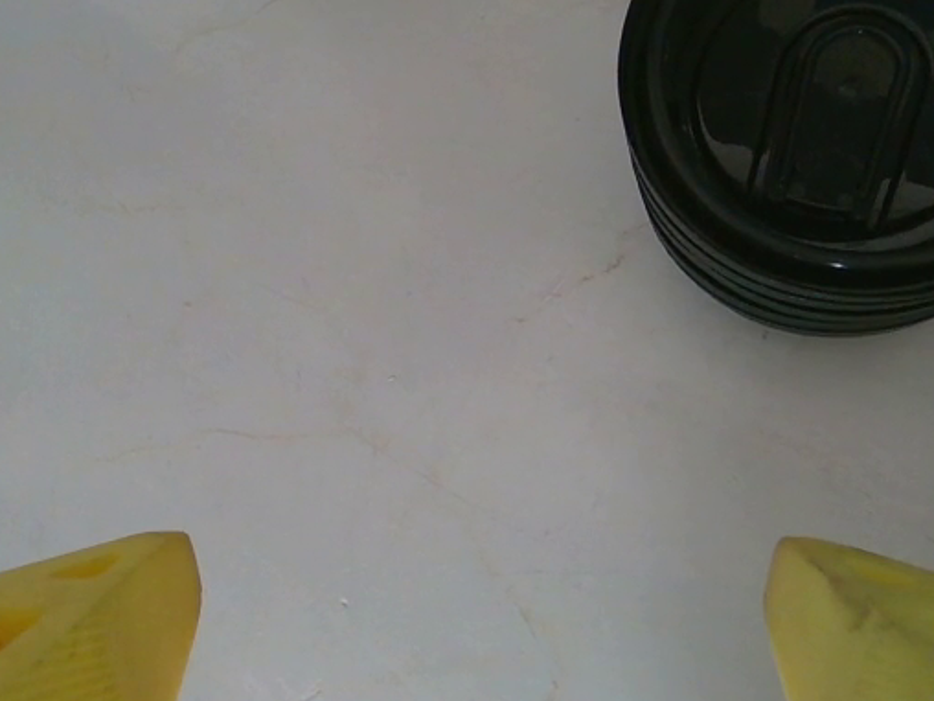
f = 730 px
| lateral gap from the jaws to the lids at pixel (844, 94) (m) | 0.074 right |
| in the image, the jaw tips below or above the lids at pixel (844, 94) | below |
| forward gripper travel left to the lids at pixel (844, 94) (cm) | 8.4 |
